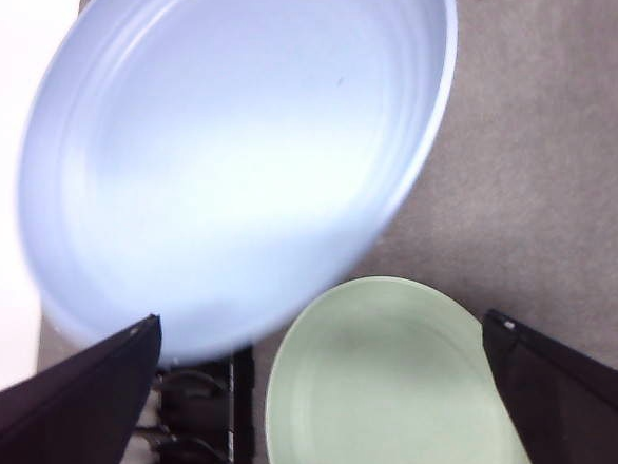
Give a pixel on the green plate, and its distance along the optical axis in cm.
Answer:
(389, 390), 33.8 cm

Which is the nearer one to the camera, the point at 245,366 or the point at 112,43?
the point at 112,43

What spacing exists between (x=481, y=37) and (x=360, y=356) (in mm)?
249

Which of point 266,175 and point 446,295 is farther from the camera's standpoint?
point 446,295

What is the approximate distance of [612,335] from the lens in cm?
26.1

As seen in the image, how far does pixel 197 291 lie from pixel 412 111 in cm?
11.7

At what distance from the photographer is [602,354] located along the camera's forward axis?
0.861 feet

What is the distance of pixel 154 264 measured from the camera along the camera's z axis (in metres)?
0.225

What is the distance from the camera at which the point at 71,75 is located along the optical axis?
0.863 feet

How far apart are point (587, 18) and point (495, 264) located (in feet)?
0.542

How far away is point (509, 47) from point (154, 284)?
0.911ft

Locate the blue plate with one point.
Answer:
[232,157]

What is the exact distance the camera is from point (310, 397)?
1.249 ft

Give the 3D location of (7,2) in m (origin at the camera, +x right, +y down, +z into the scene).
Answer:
(-0.438, -0.334, 0.708)

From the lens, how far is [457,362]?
311mm

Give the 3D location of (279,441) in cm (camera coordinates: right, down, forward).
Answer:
(-2.2, 16.2, 37.1)

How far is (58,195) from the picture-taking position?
0.249 m

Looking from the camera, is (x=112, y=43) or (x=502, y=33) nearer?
(x=112, y=43)

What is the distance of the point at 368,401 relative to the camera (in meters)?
0.347
